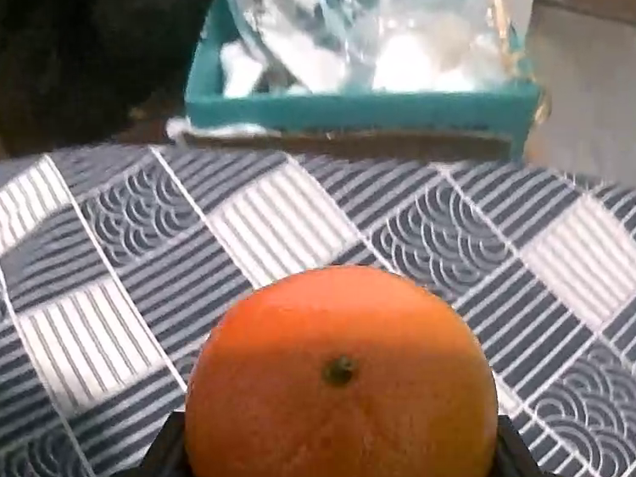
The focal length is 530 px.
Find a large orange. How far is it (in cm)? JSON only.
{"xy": [339, 400], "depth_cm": 8.6}
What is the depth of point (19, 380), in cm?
26.9
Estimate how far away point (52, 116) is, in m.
0.787
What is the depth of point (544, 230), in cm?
33.2
